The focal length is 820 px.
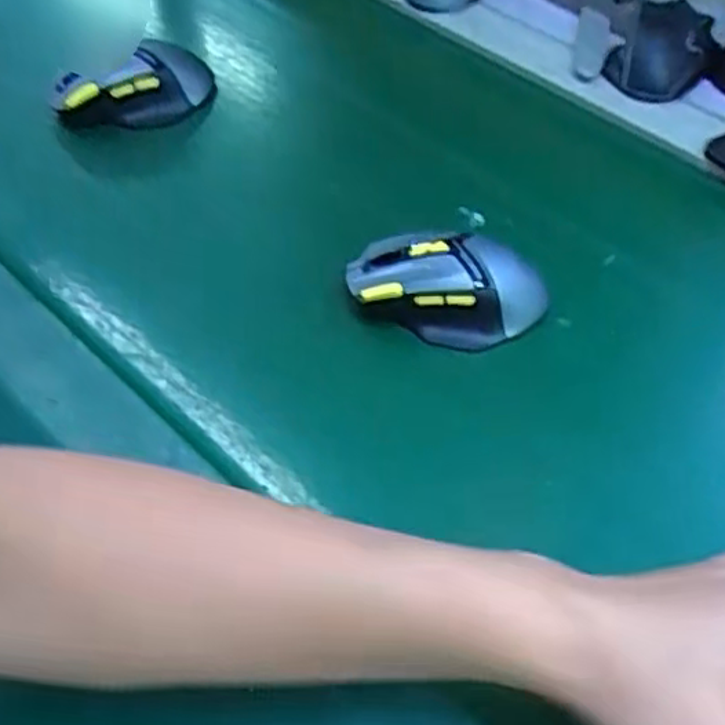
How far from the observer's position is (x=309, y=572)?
297mm

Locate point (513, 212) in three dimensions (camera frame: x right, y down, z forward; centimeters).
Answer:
(10.5, -9.8, 56.2)

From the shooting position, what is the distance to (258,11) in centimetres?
81.9

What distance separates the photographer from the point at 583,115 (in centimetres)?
63.9

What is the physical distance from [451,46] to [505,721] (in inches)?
22.54

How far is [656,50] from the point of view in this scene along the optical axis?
64.3 centimetres

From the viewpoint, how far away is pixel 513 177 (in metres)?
0.577

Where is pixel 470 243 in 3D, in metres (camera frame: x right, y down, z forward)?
(0.066, -0.067, 0.490)

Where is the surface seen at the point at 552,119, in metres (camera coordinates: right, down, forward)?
(0.148, -0.182, 0.643)

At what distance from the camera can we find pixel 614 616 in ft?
0.914

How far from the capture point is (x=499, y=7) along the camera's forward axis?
29.53 inches

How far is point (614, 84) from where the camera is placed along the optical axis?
24.99 inches

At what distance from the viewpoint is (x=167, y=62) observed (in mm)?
700
